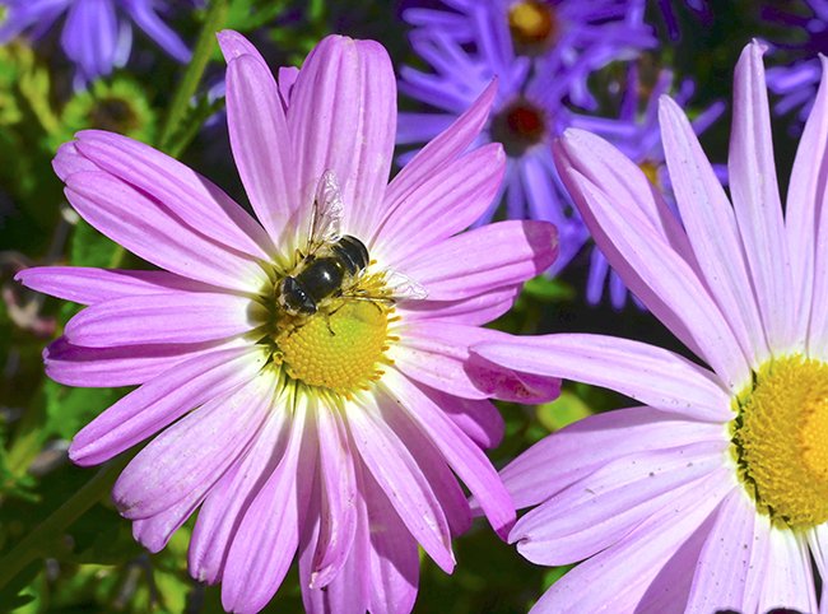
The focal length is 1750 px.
Give your best guess for how wide the yellow disc floret at (338, 345) is. Tell me briefly.
Best guess: 13 mm.
How long is the pink flower petal at (761, 200), measured along its longest visible side? Answer in a sentence.
I'd say 34 mm.
